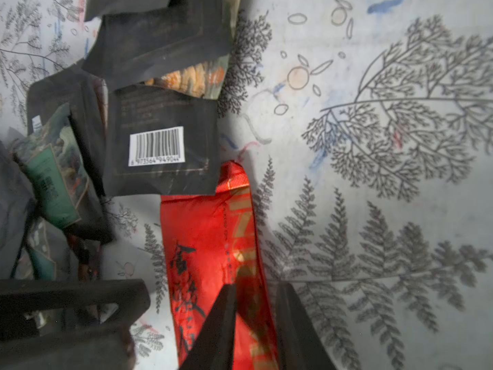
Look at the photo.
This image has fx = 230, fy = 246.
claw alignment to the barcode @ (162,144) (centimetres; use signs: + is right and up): (-4.8, 4.5)
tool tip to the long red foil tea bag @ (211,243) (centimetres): 2.9
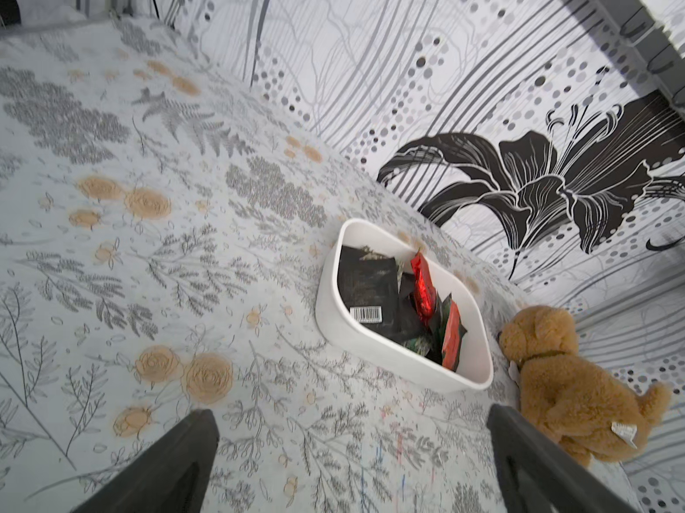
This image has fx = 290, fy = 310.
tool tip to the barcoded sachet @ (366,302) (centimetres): 25.1
